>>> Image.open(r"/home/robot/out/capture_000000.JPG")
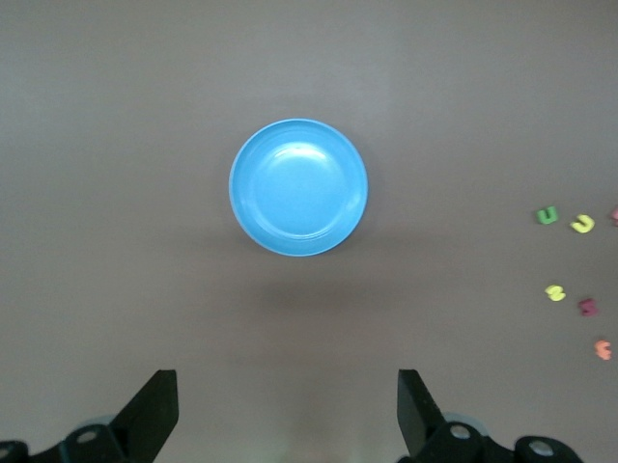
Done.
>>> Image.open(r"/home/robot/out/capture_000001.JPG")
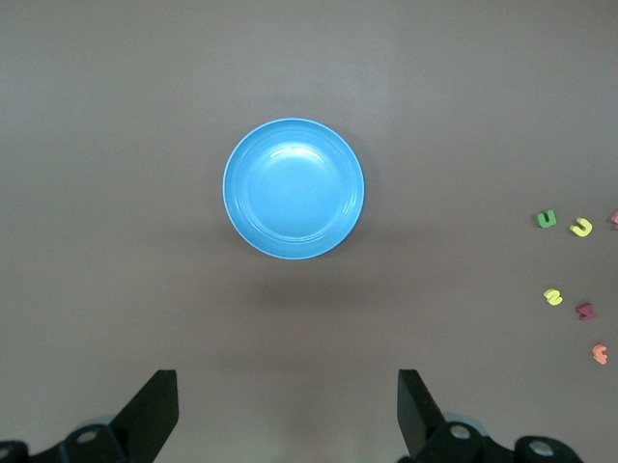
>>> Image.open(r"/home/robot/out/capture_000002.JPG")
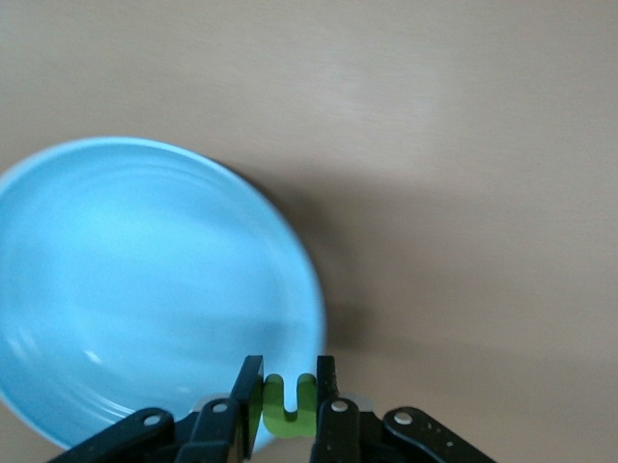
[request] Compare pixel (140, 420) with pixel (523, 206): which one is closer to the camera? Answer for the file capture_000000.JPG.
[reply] pixel (140, 420)
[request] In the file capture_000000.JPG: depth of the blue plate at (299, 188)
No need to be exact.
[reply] 0.56 m
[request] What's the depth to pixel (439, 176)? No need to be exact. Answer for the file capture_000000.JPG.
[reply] 0.55 m
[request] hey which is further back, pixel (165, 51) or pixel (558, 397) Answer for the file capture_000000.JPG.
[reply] pixel (558, 397)
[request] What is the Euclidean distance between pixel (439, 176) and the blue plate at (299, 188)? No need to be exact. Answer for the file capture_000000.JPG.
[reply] 0.21 m
